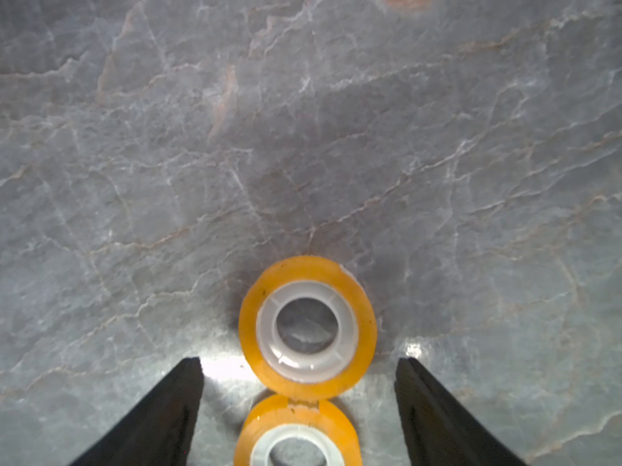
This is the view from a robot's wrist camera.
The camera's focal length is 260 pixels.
Input: How wide must the gripper open to fit around the orange tape roll at column 311, row 377 in centimetres? No need to be exact. Digits only.
Output: 5
Input: What's the depth of the orange tape roll at column 311, row 377 in this frame in centimetres? No need to be exact. Digits only.
Output: 11
